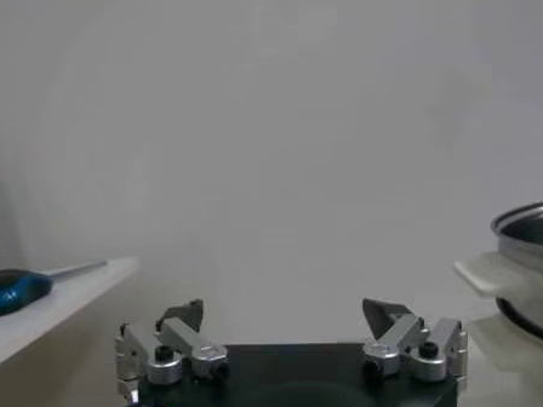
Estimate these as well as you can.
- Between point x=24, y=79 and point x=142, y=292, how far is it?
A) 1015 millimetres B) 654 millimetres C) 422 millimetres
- C
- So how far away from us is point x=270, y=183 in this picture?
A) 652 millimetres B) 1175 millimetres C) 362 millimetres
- A
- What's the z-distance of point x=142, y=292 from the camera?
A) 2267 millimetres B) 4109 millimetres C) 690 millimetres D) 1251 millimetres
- C
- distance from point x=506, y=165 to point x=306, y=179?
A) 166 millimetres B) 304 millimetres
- B
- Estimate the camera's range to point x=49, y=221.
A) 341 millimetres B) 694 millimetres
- B
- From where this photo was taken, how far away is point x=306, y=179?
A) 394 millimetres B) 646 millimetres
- B
